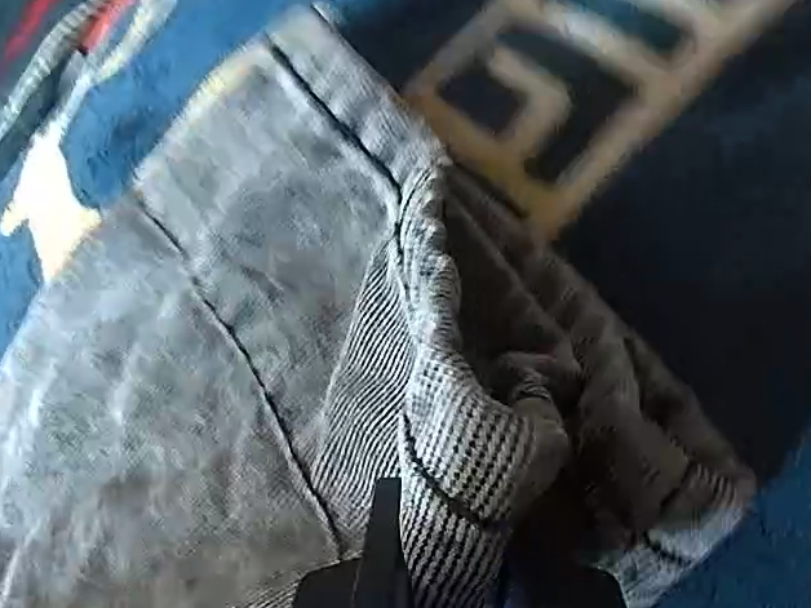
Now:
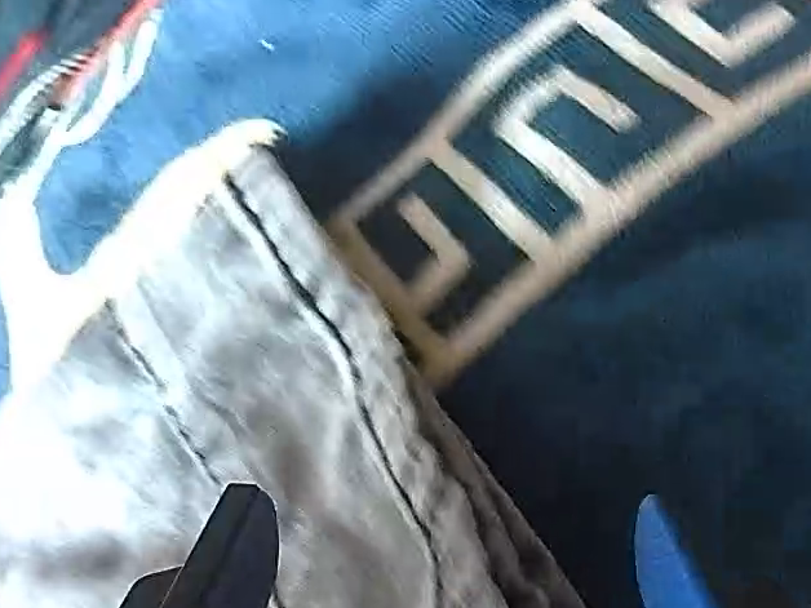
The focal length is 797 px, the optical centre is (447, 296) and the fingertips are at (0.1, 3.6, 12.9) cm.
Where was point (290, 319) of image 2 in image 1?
[329, 159]
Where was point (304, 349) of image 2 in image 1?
[344, 189]
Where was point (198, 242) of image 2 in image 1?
[227, 97]
